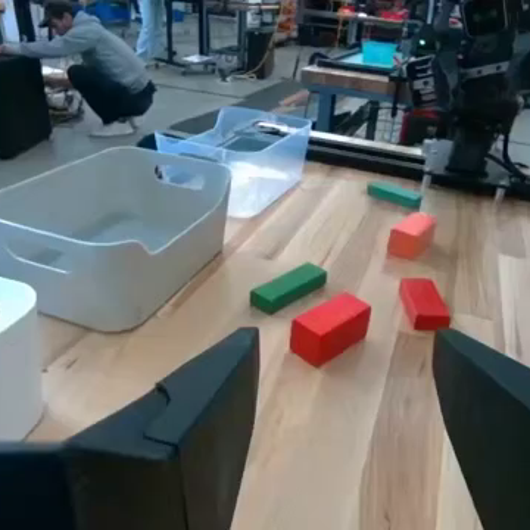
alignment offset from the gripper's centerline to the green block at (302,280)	Left: 19 mm; down: 100 mm
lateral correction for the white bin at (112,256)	Left
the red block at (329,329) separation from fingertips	238 mm
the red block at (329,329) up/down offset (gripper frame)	Down: 103 mm
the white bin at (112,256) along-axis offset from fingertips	208 mm
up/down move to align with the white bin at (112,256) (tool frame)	Down: 46 mm
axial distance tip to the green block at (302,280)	303 mm
